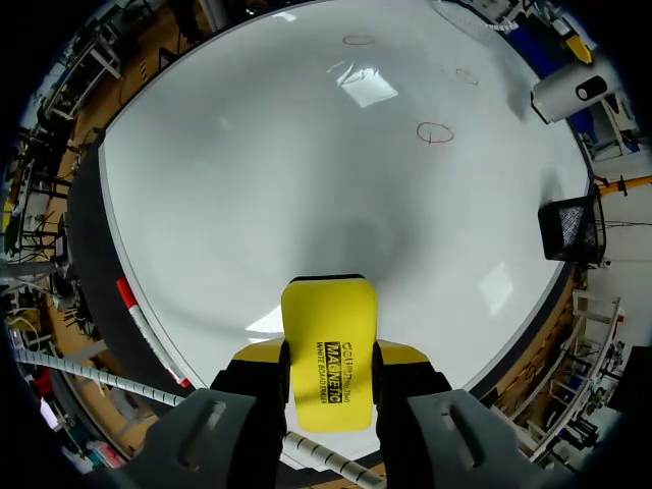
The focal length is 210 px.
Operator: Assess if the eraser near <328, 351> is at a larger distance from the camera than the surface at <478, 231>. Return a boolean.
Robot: False
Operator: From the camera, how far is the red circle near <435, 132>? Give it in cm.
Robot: About 17.4 centimetres.
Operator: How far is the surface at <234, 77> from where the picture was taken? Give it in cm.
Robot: About 16.3 centimetres.
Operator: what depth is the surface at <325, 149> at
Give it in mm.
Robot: About 169 millimetres.
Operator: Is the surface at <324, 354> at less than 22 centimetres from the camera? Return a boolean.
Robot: True
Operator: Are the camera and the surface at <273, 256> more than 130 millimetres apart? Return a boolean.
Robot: True
